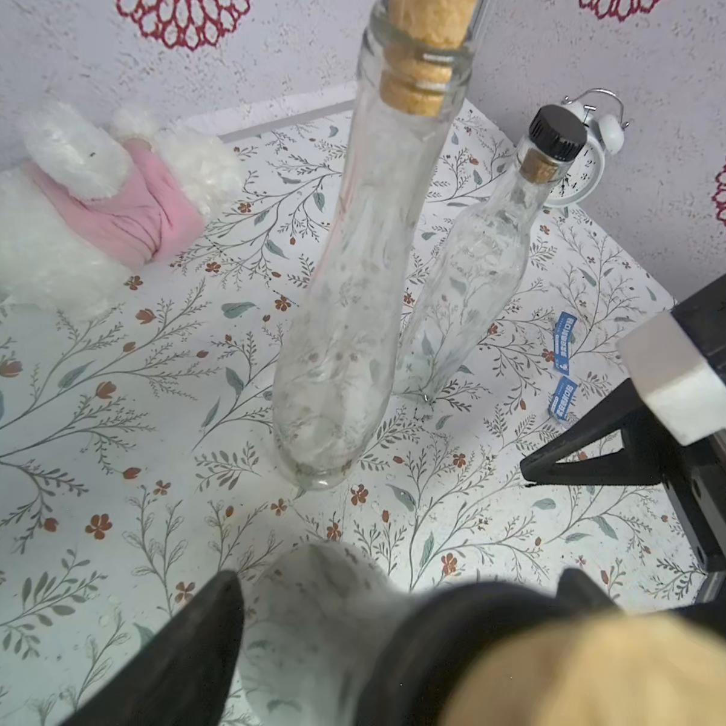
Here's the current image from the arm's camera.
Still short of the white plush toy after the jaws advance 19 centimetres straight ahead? Yep.
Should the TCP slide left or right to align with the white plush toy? My answer: left.
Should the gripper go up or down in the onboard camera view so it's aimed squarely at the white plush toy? Up from the camera's view.
